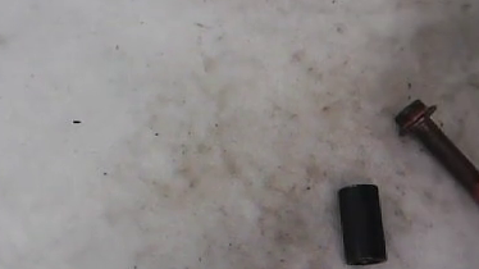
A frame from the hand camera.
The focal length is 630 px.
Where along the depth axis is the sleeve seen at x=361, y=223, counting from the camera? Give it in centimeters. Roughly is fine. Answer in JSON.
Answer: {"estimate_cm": 28}
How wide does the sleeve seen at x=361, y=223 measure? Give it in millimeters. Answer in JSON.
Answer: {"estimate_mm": 18}
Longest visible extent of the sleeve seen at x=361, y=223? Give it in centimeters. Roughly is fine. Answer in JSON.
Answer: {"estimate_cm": 3}
